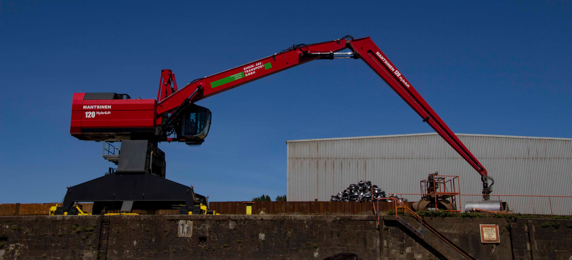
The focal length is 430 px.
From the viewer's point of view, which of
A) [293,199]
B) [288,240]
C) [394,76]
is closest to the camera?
[288,240]

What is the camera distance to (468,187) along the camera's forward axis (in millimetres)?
26984

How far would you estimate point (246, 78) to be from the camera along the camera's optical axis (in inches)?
699

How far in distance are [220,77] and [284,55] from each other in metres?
2.80

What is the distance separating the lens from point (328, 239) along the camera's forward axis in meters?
15.3

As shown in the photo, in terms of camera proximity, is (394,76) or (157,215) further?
(394,76)

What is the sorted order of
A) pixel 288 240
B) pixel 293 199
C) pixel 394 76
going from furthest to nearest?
pixel 293 199 → pixel 394 76 → pixel 288 240

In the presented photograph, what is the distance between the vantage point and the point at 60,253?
15.2 meters

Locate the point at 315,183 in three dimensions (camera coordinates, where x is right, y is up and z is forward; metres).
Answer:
(1.95, -3.50, 28.00)

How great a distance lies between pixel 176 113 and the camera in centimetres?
1739

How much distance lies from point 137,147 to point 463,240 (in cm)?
1265

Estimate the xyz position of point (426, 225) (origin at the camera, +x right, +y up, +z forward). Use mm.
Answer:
(5089, -3467, 15562)

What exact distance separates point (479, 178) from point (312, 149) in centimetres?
1076

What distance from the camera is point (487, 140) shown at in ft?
90.9

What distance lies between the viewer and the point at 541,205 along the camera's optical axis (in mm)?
25875

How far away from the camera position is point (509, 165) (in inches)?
1070

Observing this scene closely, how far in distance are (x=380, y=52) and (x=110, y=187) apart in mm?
12174

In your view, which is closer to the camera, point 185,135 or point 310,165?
point 185,135

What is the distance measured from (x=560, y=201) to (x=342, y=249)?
17895 mm

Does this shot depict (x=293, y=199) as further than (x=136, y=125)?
Yes

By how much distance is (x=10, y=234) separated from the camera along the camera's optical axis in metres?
15.4

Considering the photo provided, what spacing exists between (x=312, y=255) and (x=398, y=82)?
323 inches

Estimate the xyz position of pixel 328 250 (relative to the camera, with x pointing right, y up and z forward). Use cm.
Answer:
(150, -425, 1514)
